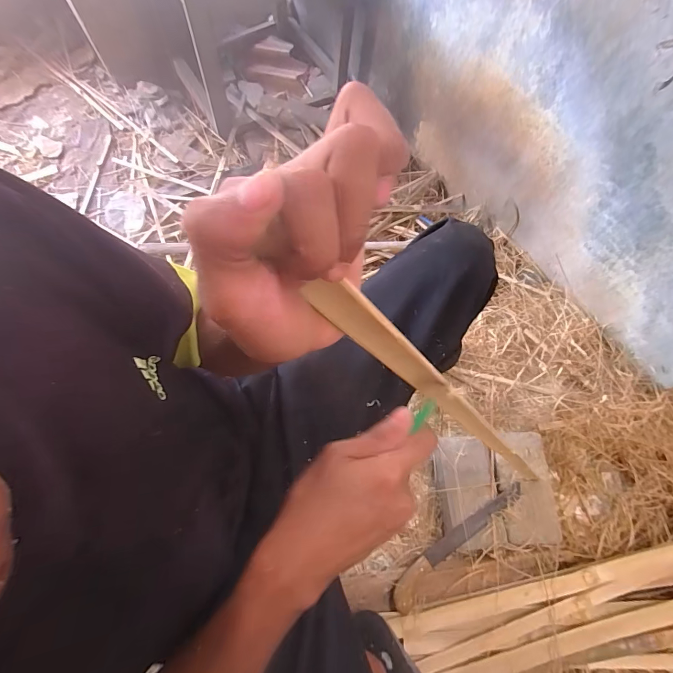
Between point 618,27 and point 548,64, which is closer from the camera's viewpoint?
point 618,27

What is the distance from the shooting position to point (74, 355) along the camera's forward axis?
0.228 m

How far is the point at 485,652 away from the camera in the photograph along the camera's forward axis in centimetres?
63.6

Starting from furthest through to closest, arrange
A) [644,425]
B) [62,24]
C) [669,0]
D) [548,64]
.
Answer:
[62,24], [644,425], [548,64], [669,0]

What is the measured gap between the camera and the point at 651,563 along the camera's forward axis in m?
0.653

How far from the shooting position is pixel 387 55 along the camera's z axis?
1.017 m

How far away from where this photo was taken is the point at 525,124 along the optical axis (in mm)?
776

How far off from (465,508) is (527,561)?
0.139 metres

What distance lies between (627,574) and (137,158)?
158.3 centimetres

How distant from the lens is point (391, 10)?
0.926m

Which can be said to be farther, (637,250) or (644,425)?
(644,425)

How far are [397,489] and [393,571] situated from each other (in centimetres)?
58.9

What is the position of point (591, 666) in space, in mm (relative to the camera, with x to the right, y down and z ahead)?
(454, 585, 651)

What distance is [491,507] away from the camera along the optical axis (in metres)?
0.716

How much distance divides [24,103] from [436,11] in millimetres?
1405

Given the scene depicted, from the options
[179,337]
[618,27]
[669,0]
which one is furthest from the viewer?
[618,27]

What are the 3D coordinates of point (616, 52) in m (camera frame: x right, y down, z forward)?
(0.445, -0.451, 0.582)

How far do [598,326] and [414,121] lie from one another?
29.01 inches

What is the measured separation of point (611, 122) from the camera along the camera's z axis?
24.96 inches

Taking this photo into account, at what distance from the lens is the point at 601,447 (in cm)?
78.5

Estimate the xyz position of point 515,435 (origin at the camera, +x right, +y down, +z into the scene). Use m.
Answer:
(0.389, 0.214, 0.795)

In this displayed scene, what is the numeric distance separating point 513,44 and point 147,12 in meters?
1.068
